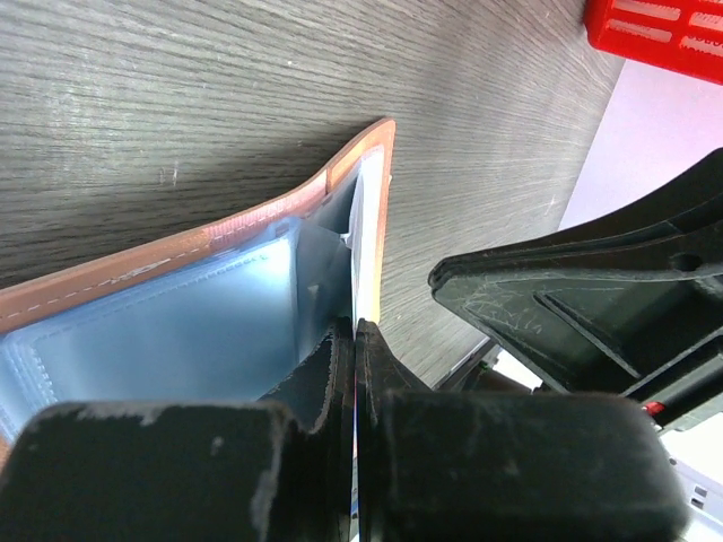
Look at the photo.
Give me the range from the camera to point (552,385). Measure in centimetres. 16.8cm
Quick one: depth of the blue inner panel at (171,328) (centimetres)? 11.2cm
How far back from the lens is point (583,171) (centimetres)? 61.2cm
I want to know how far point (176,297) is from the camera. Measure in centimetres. 11.1cm
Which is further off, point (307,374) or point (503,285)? point (503,285)
